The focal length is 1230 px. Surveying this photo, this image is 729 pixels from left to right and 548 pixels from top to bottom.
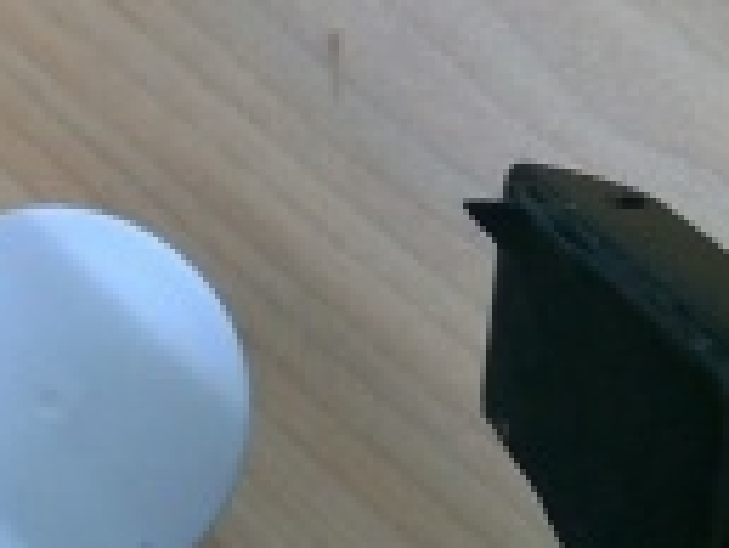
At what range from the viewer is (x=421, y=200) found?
0.19 m

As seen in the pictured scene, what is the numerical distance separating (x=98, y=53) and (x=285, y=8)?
29 millimetres

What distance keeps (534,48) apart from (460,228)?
30 millimetres

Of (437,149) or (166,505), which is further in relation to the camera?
(437,149)

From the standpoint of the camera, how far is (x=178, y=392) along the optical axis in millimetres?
124

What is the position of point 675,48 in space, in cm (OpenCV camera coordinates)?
(4.5, -3.4, 19.7)

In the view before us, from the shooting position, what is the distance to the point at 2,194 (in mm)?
173

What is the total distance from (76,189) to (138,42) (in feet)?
0.08

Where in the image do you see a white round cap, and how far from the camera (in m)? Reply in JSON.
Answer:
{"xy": [53, 403], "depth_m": 0.122}

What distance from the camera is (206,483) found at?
0.12m

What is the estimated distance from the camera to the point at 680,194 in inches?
7.67

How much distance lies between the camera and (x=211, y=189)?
18.0 centimetres

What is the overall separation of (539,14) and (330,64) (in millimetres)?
33

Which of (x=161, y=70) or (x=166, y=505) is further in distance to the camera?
(x=161, y=70)

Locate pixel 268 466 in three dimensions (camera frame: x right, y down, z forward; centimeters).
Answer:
(-1.4, 2.7, 17.8)

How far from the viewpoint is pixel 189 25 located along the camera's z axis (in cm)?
18.1

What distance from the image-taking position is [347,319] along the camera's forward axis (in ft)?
0.60
